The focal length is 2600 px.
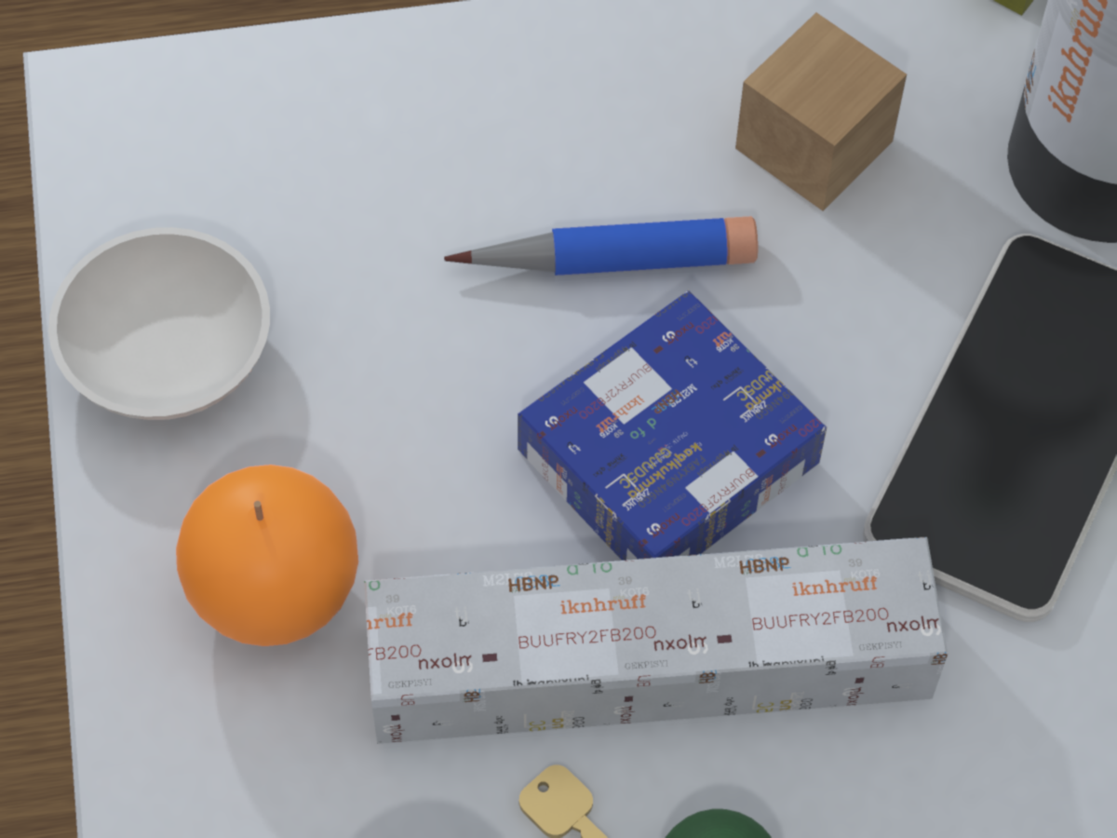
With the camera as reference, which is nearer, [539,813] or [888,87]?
[539,813]

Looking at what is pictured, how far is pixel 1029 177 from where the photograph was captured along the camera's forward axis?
1.007 meters

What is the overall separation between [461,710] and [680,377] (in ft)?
0.494

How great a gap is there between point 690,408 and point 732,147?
0.139 m

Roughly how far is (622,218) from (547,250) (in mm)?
41

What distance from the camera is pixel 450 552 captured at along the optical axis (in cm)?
94.4

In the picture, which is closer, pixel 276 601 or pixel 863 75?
pixel 276 601

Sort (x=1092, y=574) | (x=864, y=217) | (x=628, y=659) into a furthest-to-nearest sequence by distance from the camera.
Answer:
1. (x=864, y=217)
2. (x=1092, y=574)
3. (x=628, y=659)

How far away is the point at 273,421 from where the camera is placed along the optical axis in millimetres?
970

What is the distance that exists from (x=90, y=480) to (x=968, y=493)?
1.056 ft

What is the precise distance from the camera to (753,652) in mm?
882

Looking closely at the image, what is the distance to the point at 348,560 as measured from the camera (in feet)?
2.948

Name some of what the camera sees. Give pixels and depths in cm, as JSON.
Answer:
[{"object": "block", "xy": [819, 111], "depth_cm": 98.6}, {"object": "key", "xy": [558, 804], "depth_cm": 89.3}]

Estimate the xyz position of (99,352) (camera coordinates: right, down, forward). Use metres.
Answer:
(-0.173, -0.025, 0.977)

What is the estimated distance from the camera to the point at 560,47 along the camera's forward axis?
3.460 ft

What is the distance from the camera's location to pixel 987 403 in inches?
38.06

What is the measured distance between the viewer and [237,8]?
2.040 m

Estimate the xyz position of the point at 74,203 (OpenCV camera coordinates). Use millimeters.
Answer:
(-189, -84, 1016)
